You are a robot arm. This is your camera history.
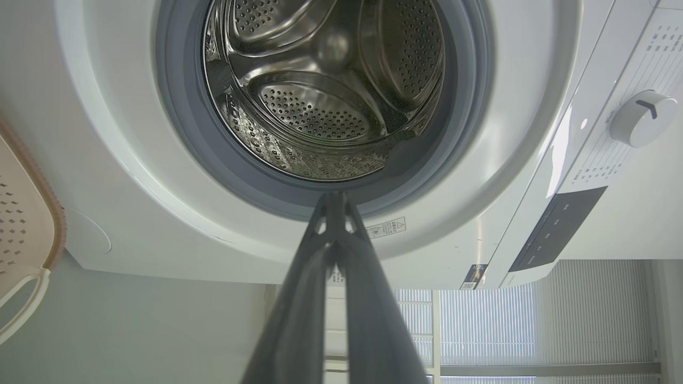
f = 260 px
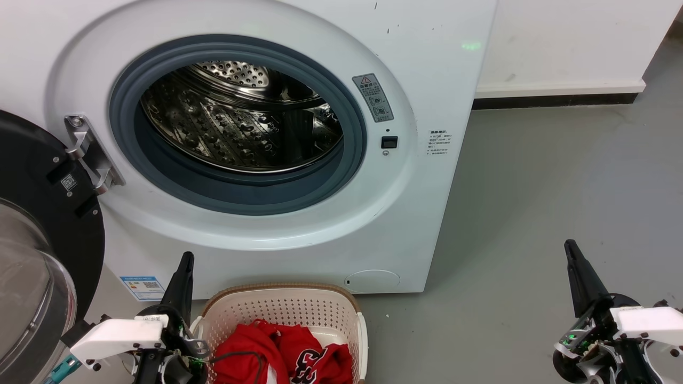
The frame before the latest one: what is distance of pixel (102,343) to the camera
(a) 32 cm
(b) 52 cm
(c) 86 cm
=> (b)
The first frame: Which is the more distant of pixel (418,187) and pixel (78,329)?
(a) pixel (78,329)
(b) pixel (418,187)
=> (a)
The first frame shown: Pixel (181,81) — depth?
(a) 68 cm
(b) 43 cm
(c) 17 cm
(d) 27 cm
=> (d)
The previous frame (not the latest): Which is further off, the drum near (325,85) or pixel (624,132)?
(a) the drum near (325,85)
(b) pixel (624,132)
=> (a)
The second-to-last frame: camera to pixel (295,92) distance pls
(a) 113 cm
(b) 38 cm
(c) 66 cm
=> (c)
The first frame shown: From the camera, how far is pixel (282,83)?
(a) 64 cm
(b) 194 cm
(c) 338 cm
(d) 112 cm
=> (a)
